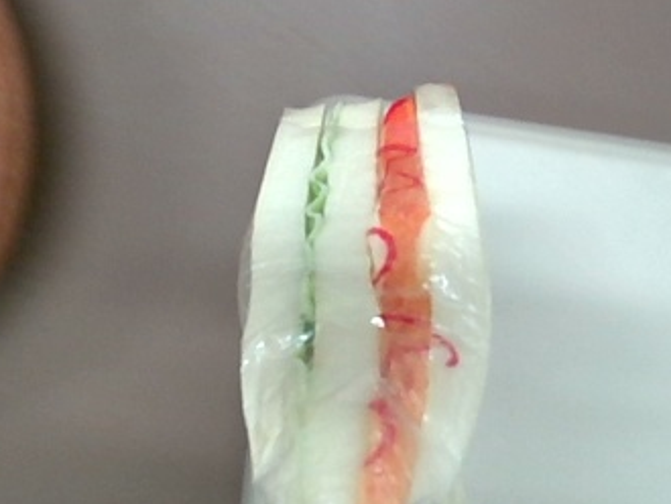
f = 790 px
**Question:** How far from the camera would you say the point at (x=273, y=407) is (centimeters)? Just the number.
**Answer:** 14.1

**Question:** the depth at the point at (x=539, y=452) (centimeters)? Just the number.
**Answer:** 44.5

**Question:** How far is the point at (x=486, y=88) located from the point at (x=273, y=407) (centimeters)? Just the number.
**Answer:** 31.2

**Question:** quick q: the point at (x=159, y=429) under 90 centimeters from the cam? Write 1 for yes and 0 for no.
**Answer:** 1

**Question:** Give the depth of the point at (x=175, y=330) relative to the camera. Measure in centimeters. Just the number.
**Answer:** 44.7

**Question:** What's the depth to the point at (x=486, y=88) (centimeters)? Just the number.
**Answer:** 41.6

